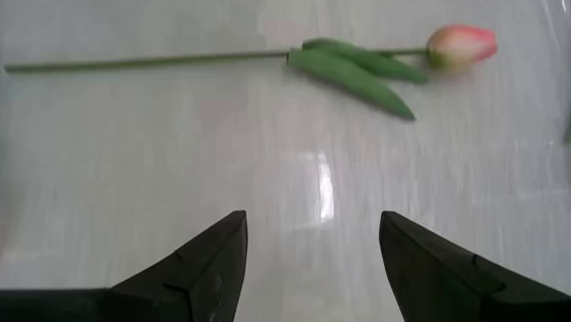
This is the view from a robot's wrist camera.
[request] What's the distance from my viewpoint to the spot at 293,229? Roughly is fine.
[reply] Looks like 208 mm.
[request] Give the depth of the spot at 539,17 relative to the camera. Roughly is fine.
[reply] The depth is 267 mm.
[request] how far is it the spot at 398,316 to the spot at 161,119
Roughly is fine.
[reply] Just about 200 mm.
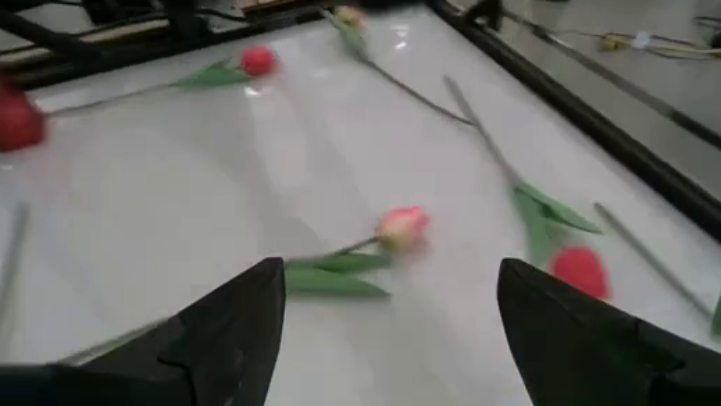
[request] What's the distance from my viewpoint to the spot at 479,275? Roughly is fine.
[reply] Looks like 360 mm.
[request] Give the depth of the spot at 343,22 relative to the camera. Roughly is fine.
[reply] The depth is 651 mm.
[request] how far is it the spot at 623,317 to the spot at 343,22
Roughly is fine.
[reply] Just about 644 mm.
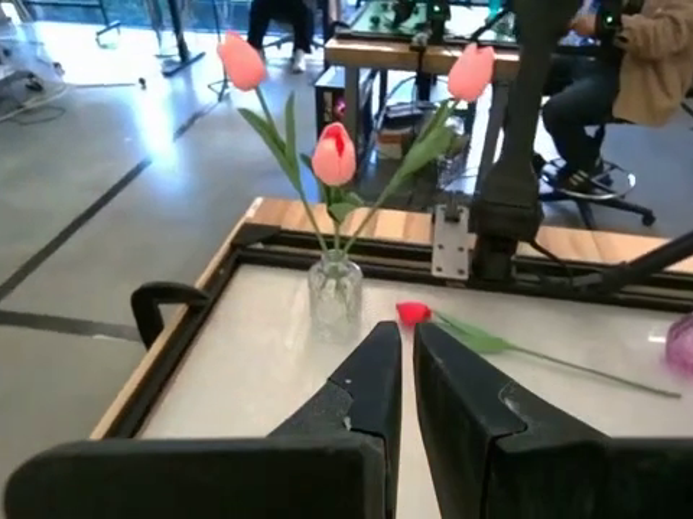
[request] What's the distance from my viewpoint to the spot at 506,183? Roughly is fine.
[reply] Looks like 567 mm.
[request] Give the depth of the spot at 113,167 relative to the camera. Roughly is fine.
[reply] The depth is 2730 mm.
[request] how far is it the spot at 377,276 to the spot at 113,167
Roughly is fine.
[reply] Just about 2546 mm.
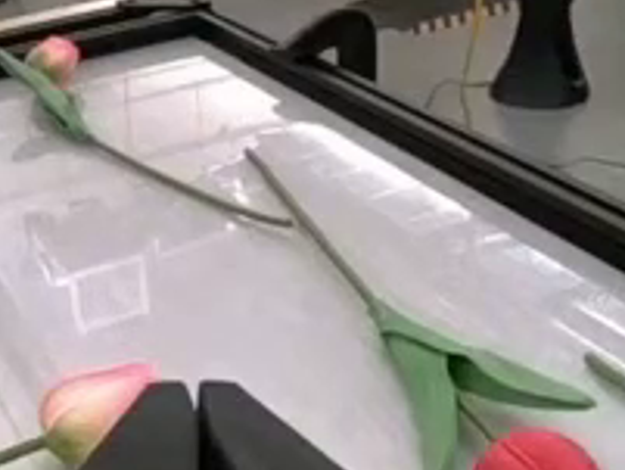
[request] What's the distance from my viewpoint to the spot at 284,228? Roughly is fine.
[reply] Looks like 502 mm.
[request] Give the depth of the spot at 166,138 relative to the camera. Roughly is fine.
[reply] The depth is 613 mm.
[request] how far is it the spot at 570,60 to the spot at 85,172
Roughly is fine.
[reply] Just about 2733 mm.
